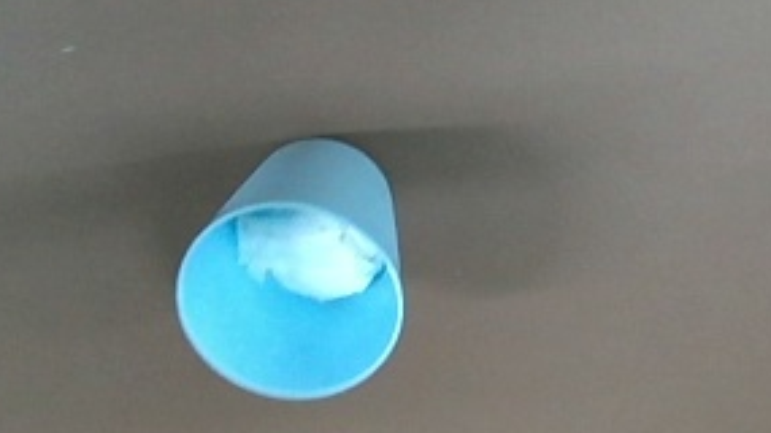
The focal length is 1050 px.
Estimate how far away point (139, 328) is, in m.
0.456
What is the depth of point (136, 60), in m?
0.404
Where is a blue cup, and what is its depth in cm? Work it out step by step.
Location: (277, 342)
Edge pixels: (229, 201), (386, 358)
Apparent size = sqrt((386 - 229)**2 + (358 - 201)**2) = 222 px
Physical size ~ 7.8 cm
Depth = focal length * physical size / apparent size = 1050 * 7.8 / 222 = 36.9 cm
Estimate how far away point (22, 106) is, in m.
0.412
